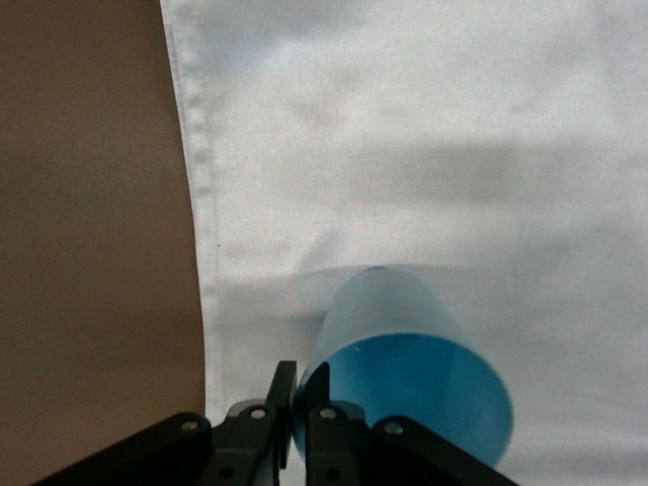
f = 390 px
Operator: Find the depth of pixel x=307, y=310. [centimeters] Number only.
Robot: 21.3
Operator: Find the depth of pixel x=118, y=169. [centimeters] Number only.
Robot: 19.8
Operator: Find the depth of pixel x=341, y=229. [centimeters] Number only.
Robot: 20.6
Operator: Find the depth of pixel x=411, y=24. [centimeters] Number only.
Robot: 18.5
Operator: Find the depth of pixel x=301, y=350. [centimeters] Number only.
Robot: 21.6
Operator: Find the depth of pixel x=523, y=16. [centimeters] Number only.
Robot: 18.8
